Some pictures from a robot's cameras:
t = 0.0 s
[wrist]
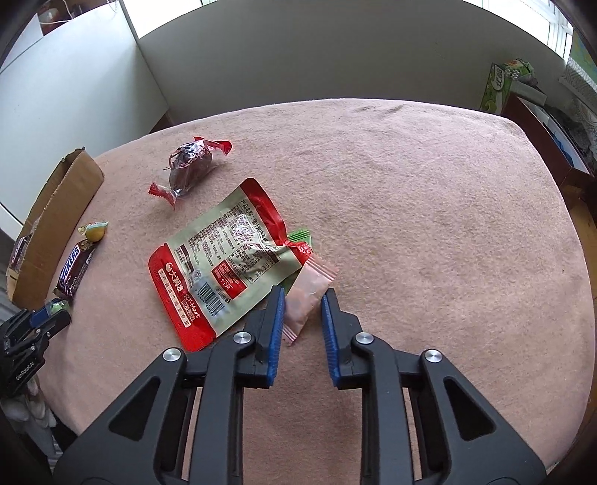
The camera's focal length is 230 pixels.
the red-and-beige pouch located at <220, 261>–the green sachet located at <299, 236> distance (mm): 52
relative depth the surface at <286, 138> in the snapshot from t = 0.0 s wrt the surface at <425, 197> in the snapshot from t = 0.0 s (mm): 55
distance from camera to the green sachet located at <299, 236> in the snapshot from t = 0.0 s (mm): 149
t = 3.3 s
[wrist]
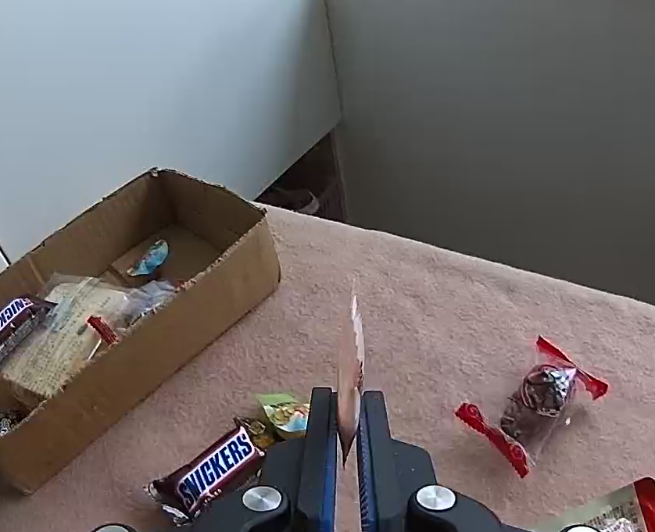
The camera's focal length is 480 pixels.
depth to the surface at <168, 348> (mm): 298
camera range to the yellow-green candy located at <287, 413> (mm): 260
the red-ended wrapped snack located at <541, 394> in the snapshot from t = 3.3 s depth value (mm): 233
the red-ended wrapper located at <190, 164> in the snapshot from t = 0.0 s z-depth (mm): 174
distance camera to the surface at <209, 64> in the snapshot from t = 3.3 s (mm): 560
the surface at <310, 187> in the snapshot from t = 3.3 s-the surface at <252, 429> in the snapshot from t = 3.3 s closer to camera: surface at <252, 429> in the snapshot from t = 3.3 s
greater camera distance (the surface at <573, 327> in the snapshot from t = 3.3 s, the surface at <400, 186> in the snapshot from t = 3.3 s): surface at <400, 186> in the snapshot from t = 3.3 s
